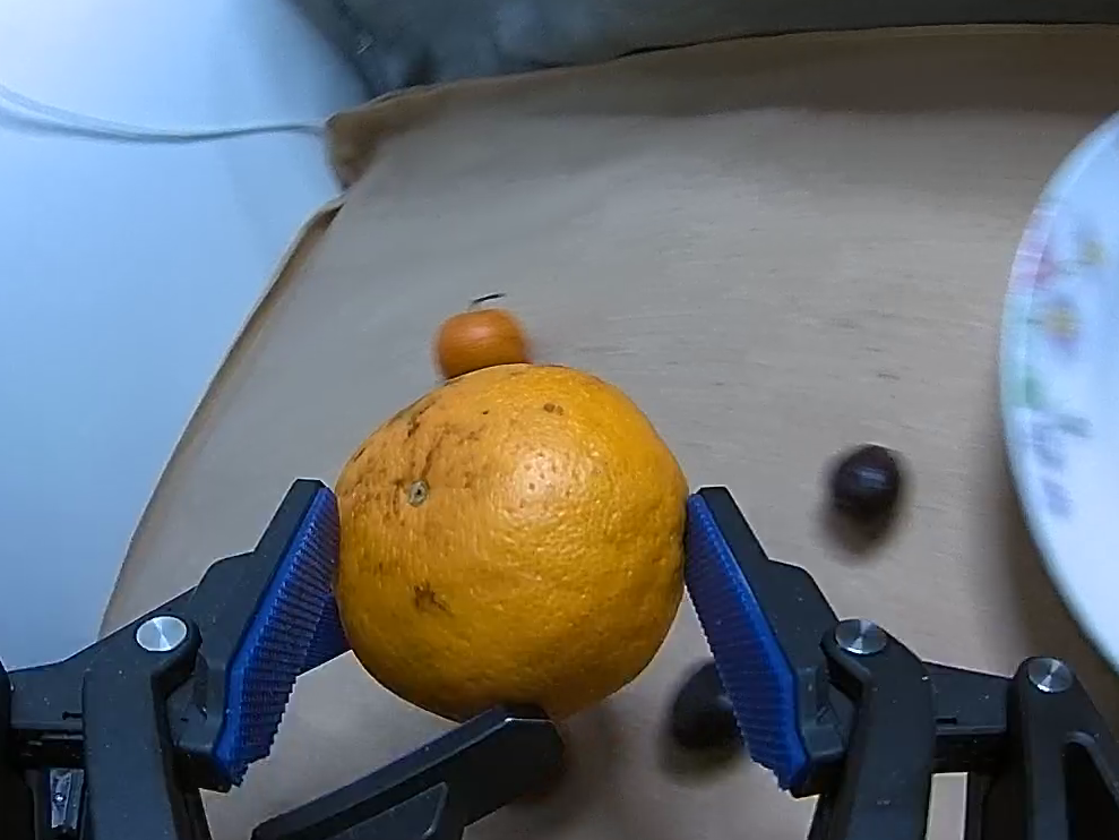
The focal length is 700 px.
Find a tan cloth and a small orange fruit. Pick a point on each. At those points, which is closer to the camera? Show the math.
Tan cloth: at (776, 237), depth ≈ 23.9 cm
Small orange fruit: at (474, 339), depth ≈ 27.7 cm
Depths: 23.9 < 27.7
Answer: tan cloth
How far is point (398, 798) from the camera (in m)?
0.092
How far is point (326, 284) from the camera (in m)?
0.431
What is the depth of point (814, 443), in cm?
19.3
